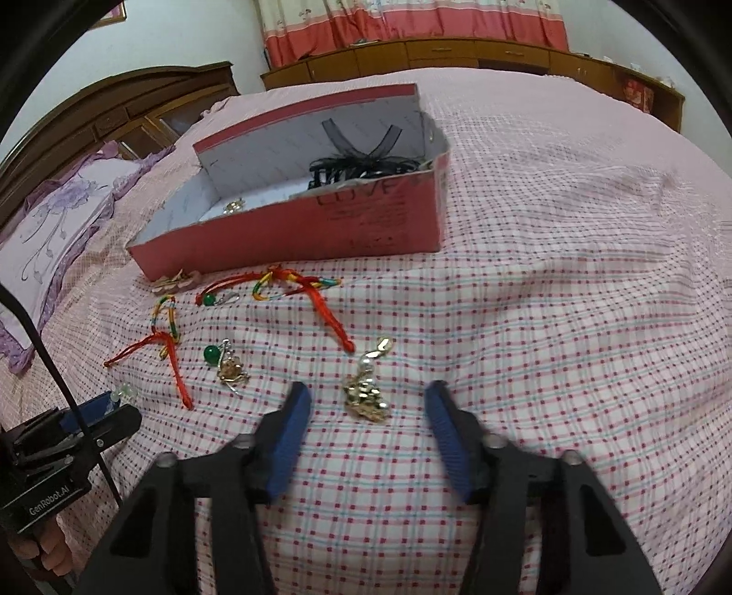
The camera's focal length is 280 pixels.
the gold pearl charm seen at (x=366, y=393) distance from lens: 0.108m
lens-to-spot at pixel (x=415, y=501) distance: 0.075m
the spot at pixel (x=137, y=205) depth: 0.424m
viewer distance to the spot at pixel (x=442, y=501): 0.073m
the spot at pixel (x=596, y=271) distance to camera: 0.112m
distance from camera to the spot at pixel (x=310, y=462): 0.091m
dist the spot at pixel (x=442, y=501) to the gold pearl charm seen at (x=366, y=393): 0.051m
